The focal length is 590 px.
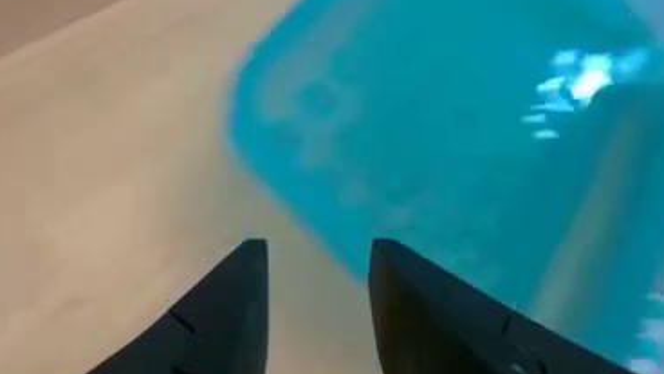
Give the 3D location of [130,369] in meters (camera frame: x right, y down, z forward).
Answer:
(-0.021, 0.019, 0.059)

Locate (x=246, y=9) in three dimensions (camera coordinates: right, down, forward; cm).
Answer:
(-2.9, -5.9, 19.3)

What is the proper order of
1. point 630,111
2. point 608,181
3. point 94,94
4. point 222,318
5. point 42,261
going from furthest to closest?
point 630,111 → point 608,181 → point 94,94 → point 42,261 → point 222,318

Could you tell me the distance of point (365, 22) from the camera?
190 millimetres

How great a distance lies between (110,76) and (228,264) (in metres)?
0.096

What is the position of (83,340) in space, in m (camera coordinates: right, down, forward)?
(-0.061, 0.038, 0.138)

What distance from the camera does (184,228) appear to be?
0.158 m

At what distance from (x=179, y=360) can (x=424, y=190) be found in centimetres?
13.5

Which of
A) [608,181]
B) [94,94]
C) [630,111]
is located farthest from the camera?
[630,111]

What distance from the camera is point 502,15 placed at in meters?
0.229

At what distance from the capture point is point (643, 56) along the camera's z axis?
0.268 meters

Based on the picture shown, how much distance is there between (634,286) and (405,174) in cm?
7.9

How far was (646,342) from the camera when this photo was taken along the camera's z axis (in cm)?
17.6

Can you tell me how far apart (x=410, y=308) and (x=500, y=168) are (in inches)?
5.40

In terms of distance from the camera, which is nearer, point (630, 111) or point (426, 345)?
point (426, 345)

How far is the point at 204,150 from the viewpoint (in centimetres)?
16.9

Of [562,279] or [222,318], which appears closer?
[222,318]

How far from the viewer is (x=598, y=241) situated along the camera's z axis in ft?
0.701

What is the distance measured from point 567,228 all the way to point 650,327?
0.045 meters

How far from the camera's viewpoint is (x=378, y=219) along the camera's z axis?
177 mm

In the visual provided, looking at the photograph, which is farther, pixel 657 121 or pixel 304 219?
pixel 657 121

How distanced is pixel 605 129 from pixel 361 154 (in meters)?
0.117

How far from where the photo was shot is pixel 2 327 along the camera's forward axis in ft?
0.428
